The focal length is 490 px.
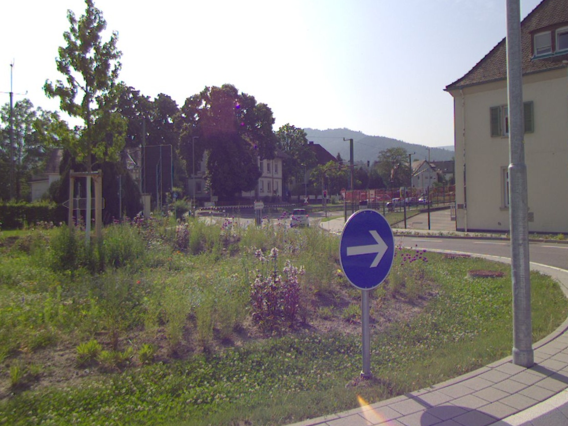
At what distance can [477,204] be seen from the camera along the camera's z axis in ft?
97.4

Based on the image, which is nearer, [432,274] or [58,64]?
[432,274]

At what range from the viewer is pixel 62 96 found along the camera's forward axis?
35.9 feet

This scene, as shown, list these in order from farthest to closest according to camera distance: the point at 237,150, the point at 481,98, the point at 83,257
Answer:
the point at 237,150, the point at 481,98, the point at 83,257

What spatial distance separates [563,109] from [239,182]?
51.8 metres

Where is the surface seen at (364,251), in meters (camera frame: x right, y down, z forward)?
(0.63, 0.28, 3.84)

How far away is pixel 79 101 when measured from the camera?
10721 millimetres

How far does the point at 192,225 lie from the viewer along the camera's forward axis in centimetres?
1306

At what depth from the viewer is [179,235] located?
14.0 m

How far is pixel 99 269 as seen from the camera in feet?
30.7

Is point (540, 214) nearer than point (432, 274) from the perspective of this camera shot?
No

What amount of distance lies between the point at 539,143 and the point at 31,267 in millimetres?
26252

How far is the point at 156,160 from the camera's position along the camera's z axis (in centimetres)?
4263

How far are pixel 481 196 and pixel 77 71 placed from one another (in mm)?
25173

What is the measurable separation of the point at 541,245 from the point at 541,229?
7383 millimetres

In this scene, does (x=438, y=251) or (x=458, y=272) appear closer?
(x=458, y=272)

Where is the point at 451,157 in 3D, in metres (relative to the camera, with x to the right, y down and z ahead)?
(10.51, -3.36, 30.65)

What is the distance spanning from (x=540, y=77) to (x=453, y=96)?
5118 millimetres

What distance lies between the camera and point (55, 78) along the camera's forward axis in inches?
398

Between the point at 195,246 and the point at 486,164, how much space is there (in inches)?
861

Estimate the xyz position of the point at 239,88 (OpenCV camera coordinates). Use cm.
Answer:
(-705, -1867, 7466)

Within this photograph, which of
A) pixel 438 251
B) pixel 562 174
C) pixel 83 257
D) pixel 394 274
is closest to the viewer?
pixel 394 274

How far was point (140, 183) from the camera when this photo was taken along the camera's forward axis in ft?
141
